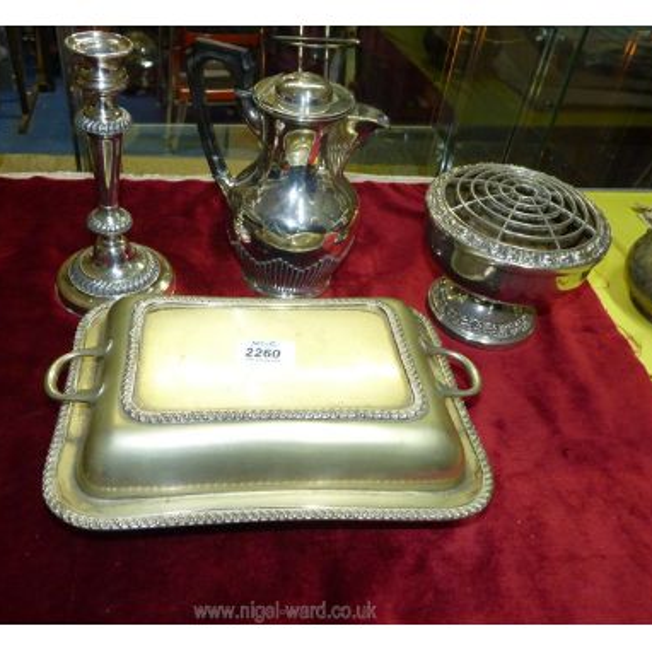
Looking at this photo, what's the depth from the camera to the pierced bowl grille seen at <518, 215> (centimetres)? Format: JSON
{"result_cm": 69}

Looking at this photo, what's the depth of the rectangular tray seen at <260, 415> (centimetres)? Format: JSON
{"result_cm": 57}

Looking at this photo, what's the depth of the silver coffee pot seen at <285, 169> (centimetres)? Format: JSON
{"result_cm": 67}

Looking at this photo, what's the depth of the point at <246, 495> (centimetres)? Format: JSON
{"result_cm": 57}

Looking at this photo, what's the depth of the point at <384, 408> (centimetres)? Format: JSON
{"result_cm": 58}

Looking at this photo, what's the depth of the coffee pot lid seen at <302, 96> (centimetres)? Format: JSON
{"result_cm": 64}

